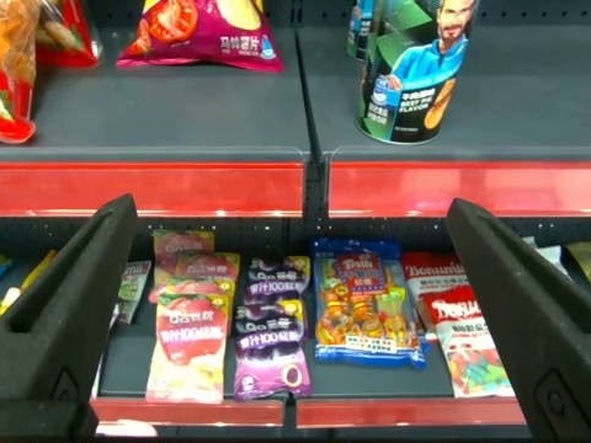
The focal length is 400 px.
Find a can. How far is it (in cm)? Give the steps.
Pixel: (421, 28)
Edges: (366, 59), (456, 76)
Size in pixels = √((456 − 366)² + (76 − 59)²) = 92 px
Actual size ≈ 6.2 cm
Depth = focal length × actual size / size in pixels = 400 × 6.2 / 92 = 27.0 cm
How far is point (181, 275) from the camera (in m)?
0.695
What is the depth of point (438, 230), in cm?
75.2
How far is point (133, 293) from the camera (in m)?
0.682
